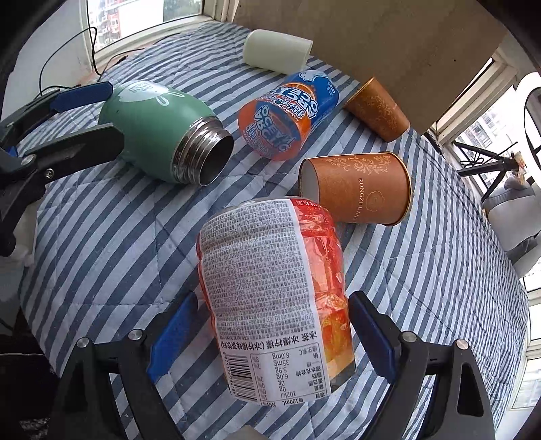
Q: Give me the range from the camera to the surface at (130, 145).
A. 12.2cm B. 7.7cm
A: A. 12.2cm
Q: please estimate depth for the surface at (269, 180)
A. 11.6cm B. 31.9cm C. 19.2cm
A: C. 19.2cm
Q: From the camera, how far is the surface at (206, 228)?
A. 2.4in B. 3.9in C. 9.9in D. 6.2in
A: B. 3.9in
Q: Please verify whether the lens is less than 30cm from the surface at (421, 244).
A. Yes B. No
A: A. Yes
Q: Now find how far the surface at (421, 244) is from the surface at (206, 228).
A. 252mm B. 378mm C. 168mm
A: A. 252mm
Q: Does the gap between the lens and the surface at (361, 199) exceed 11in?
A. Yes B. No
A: B. No
